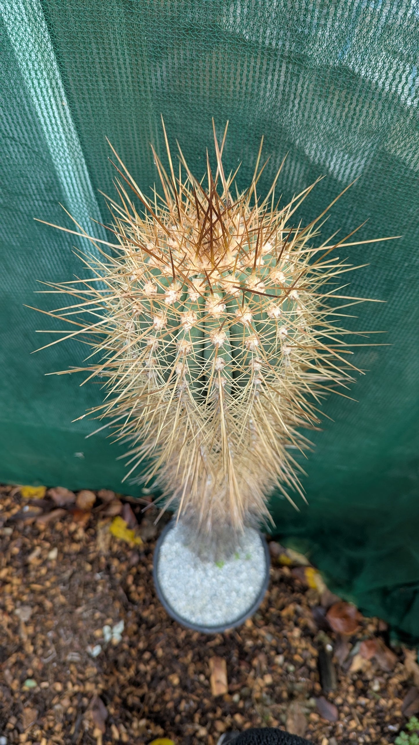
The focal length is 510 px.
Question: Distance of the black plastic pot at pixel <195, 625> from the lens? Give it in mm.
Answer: Around 819mm.

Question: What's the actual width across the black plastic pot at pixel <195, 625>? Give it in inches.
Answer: Probably around 7.3in.

